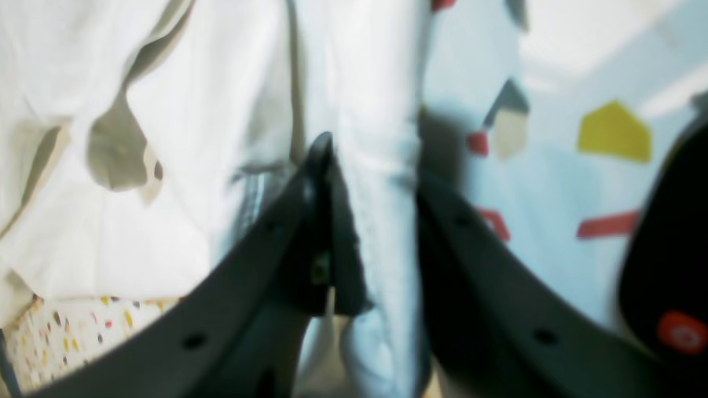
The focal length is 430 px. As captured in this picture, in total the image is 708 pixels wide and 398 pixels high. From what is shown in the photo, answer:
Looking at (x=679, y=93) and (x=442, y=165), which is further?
(x=442, y=165)

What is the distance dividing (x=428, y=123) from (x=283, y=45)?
1.90 inches

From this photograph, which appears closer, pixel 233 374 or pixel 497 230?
pixel 233 374

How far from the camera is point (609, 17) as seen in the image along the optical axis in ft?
0.279

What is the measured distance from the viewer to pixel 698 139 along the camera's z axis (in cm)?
7.6

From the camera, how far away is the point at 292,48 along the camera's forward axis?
127 millimetres

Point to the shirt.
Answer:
[365,82]

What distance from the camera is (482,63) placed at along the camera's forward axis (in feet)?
0.342

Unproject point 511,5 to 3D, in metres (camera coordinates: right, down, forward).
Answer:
(0.037, -0.046, 0.097)

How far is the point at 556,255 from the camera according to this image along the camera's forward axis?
0.101m

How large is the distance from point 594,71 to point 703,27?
2.0cm

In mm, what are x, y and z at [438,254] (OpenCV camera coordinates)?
(16, 10, 82)

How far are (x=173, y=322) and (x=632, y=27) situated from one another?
0.099 metres

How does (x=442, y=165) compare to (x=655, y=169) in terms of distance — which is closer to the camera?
(x=655, y=169)

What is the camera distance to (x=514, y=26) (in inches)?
3.85

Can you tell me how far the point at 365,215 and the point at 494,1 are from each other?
6.0 centimetres

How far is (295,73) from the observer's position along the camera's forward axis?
0.128m

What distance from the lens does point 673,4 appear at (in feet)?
0.254
